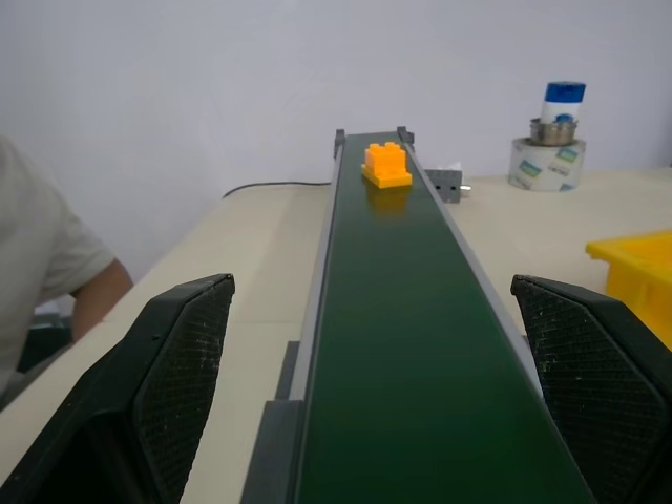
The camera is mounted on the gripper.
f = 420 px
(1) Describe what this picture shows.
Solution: A gripper with two dark textured fingers faces a green conveyor belt carrying an orange toy brick, on a pale table with a yellow container to the right and a person partly visible on the left.
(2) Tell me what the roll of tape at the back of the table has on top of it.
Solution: A metal container with a blue-and-white item is on top of the roll.
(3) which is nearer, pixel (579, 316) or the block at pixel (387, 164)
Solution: pixel (579, 316)
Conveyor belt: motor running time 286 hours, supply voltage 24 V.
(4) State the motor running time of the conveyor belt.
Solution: 286 hours
